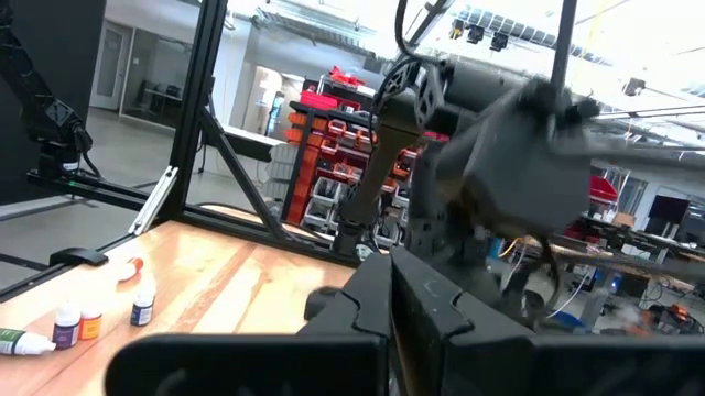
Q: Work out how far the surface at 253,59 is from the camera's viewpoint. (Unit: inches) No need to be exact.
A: 183 in
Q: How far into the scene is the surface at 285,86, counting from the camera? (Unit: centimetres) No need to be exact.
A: 468 cm
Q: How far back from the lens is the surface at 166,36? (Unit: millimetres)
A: 4414 mm
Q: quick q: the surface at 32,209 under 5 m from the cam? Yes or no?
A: Yes
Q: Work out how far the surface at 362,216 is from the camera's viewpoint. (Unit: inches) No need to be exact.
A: 28 in
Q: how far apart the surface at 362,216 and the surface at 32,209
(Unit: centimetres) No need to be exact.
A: 270 cm
